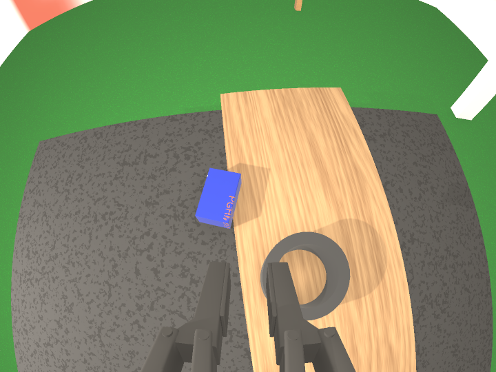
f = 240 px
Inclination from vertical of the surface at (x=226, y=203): 90 deg
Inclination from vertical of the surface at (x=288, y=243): 90 deg
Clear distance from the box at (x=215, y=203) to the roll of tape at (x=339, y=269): 6 cm
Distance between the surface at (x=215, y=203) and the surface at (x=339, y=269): 18 cm
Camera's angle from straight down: 24 deg
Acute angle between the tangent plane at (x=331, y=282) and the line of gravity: 0 deg
